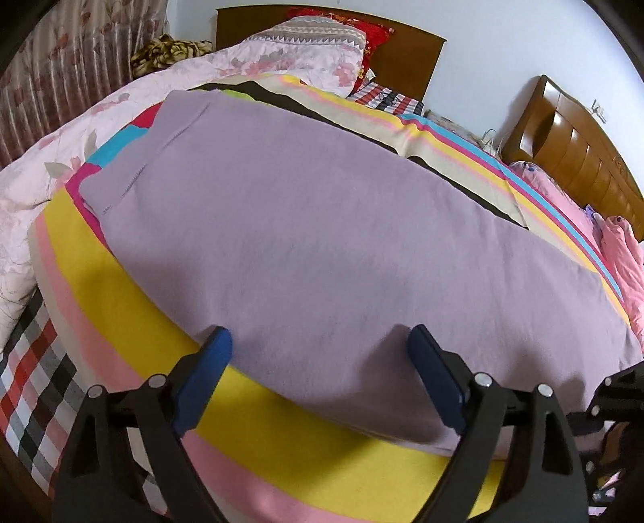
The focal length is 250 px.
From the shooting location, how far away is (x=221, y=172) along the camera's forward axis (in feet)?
0.461

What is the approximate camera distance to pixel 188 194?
0.131 m

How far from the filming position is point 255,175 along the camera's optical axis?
0.472 ft

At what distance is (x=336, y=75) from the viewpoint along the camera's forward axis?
29.02 inches

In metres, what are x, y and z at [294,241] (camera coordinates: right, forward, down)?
(-0.013, 0.127, -0.012)

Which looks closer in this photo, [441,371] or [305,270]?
[441,371]

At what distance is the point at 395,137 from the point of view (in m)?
0.262

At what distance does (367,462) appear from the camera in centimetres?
8.3

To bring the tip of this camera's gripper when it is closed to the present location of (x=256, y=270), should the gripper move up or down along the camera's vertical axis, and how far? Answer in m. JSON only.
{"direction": "up", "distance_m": 0.032}

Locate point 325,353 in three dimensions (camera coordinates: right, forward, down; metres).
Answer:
(0.002, 0.103, 0.038)

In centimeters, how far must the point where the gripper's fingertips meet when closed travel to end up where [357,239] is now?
5.3

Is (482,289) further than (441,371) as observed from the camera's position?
Yes

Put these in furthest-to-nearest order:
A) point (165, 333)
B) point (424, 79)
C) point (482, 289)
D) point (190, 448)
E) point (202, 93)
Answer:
1. point (424, 79)
2. point (202, 93)
3. point (482, 289)
4. point (165, 333)
5. point (190, 448)

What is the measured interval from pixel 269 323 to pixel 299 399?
3.6 centimetres

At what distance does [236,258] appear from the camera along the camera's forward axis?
0.119 metres

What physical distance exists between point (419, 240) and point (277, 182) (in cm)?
9.2

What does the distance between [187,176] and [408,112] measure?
3.864 feet

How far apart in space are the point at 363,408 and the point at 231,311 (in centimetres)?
7.3

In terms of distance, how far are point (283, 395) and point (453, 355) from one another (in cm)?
7.1

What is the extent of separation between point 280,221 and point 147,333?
0.093 meters

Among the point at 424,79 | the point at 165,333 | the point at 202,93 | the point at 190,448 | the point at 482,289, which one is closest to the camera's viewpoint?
the point at 190,448

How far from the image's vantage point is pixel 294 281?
0.385 feet

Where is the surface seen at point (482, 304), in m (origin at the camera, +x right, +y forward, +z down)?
(0.098, 0.126, 0.023)

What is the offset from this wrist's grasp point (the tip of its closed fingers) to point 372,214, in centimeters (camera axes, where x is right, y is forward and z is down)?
(3.2, 1.5, -6.5)

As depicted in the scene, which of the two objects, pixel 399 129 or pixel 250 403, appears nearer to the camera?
pixel 250 403

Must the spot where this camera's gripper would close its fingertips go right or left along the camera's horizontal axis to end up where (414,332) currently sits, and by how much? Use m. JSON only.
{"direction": "right", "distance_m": 0.042}

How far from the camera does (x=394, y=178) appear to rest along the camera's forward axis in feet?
0.540
